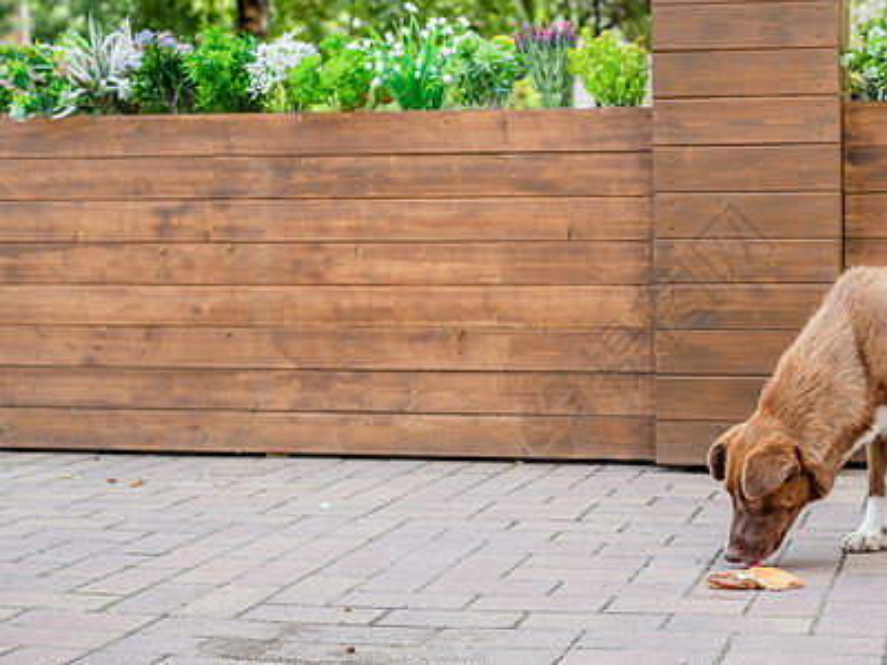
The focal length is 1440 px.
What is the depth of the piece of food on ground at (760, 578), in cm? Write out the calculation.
Endpoints: (704, 580), (803, 583)
True span ~ 32.2 cm
Span in the image = sqrt((803 - 704)**2 + (583 - 580)**2) = 99 px
Distance = focal length * true span / span in the image = 1440 * 32.2 / 99 = 468.4 cm
